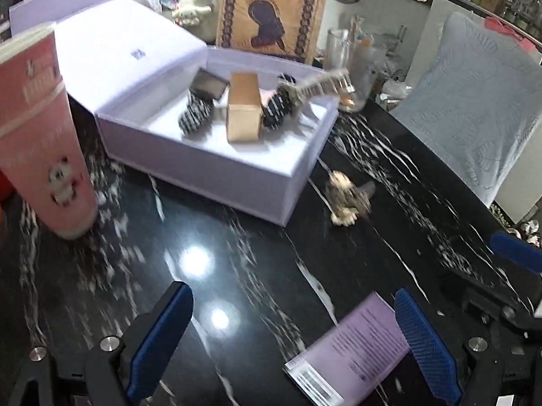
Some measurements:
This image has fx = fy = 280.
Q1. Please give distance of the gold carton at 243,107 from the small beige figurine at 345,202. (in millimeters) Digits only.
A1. 142

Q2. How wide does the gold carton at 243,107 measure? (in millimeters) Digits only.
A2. 36

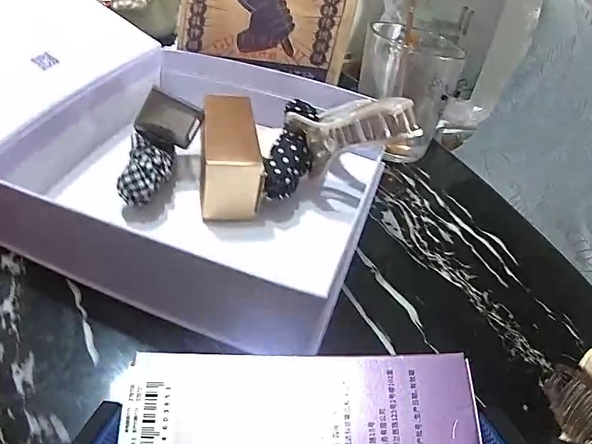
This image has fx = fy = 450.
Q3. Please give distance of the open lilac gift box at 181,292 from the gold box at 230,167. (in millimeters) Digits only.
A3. 87

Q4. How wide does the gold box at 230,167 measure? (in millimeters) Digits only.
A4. 37

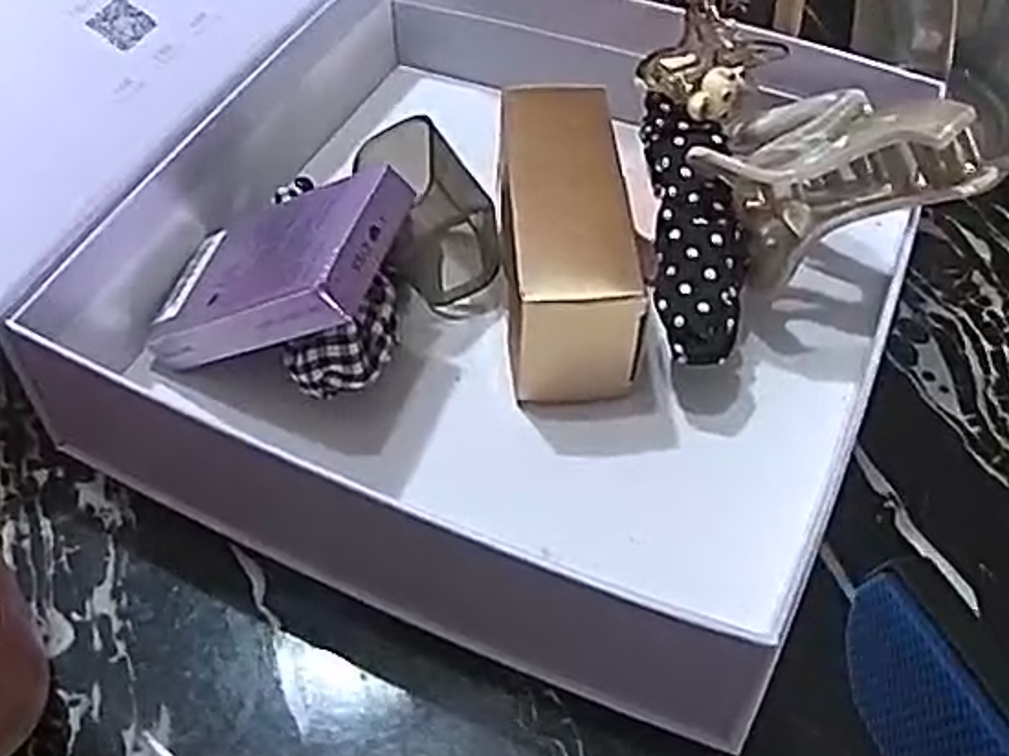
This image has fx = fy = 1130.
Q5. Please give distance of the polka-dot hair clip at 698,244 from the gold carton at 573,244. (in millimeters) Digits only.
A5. 38

